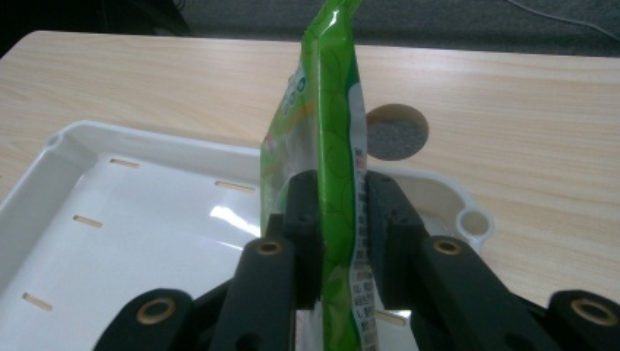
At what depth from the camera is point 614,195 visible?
7.24 inches

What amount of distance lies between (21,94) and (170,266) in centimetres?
35.0

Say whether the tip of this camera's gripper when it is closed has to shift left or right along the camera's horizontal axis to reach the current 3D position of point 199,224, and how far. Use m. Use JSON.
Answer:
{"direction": "left", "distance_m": 0.089}

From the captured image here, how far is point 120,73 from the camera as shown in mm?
366

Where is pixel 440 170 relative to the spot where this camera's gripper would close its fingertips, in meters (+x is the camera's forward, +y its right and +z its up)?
(0.103, 0.081, 0.010)

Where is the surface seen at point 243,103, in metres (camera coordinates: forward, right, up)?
(0.295, -0.061, 0.067)

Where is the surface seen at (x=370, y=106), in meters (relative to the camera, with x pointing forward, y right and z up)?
(0.258, 0.050, 0.056)

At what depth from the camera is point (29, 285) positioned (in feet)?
0.779

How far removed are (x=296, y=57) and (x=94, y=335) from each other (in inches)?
10.80

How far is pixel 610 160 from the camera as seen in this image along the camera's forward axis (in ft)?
0.638

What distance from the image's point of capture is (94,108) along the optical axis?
1.122ft

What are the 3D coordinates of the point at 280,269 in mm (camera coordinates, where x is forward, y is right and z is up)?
(63, -6, -19)

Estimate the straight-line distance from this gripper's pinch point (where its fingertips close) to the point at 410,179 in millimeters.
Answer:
76

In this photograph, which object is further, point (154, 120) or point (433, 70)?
point (154, 120)

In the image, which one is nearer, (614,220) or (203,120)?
(614,220)

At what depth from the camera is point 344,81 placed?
0.301 feet

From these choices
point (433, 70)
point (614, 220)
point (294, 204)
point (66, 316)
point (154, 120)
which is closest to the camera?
point (294, 204)

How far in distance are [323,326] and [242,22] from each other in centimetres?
192.0

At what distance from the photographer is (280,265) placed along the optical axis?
64 millimetres

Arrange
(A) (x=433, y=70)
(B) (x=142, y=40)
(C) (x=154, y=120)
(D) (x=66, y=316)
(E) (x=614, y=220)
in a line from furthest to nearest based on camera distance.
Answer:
1. (B) (x=142, y=40)
2. (C) (x=154, y=120)
3. (A) (x=433, y=70)
4. (D) (x=66, y=316)
5. (E) (x=614, y=220)

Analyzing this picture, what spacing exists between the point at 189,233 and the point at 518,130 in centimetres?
24.3

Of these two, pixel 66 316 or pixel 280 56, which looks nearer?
pixel 66 316

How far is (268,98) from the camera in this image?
0.289 m

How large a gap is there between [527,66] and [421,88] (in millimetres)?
80

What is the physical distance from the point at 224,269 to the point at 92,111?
0.838 ft

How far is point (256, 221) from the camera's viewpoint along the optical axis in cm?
22.3

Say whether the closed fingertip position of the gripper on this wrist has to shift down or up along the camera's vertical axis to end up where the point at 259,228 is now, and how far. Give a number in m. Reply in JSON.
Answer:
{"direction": "down", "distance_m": 0.030}
